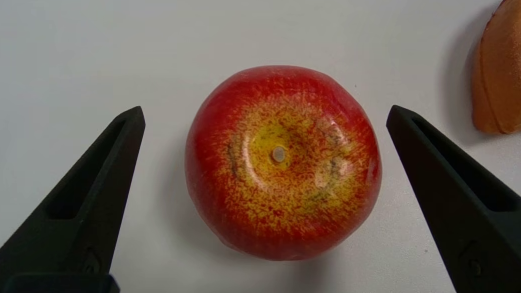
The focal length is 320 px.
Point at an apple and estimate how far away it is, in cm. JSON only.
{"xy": [284, 159], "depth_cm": 10.1}
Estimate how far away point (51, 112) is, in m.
0.19
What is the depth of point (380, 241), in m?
0.16
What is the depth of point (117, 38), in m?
0.21
